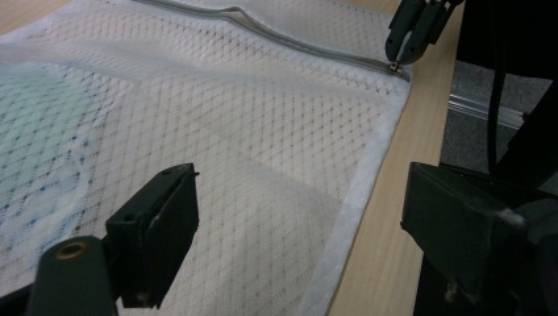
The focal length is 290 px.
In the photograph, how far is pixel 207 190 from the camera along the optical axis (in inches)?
6.21

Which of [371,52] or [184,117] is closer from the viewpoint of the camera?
[184,117]

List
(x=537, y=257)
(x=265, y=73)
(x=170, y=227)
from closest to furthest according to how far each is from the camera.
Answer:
(x=537, y=257) < (x=170, y=227) < (x=265, y=73)

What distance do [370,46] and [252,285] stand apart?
0.663ft

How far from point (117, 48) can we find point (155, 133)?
9.9 cm

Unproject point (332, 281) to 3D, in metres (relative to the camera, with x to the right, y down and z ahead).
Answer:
(0.025, 0.058, 0.135)

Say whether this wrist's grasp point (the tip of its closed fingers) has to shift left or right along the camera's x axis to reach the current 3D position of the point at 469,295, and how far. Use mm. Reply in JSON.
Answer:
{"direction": "right", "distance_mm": 35}

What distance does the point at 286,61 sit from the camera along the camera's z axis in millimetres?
221

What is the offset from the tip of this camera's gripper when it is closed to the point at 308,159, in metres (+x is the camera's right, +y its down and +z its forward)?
(0.008, -0.006, 0.059)

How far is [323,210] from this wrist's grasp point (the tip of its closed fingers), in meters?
0.05

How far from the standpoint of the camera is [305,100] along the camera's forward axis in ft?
0.65

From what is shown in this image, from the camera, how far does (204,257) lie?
138 mm

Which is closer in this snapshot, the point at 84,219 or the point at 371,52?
the point at 84,219

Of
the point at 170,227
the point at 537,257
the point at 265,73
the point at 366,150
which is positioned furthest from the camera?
the point at 265,73

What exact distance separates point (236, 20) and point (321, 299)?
22.2 centimetres

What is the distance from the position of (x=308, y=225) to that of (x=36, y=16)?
0.941 feet

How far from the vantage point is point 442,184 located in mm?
78

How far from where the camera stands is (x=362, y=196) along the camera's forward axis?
0.16 m

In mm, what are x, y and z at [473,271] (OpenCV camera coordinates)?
(45, 27, 66)

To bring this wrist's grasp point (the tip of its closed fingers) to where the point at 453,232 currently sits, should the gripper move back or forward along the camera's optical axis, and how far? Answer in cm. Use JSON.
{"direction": "back", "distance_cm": 4.1}

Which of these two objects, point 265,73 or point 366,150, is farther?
point 265,73

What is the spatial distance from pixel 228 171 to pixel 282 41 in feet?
0.42

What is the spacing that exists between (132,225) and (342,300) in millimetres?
104

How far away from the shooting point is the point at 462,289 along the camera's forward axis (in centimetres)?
7.0

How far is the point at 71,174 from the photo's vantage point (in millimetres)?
153

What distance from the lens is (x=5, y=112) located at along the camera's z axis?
0.16m

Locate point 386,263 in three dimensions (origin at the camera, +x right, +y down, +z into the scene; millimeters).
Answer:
(53, 52, 141)
